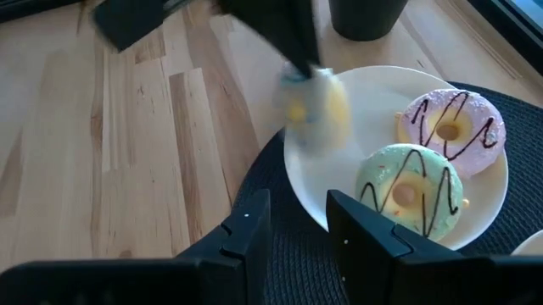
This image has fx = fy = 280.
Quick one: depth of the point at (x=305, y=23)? 18 centimeters.
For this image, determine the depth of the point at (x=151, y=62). The point at (x=151, y=62) sits about 37 centimeters away.
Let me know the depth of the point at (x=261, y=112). Somewhere near 32 centimeters.
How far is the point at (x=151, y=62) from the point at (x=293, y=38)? The distance is about 27 centimeters.
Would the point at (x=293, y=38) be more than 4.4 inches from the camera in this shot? Yes
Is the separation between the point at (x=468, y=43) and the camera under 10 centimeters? No
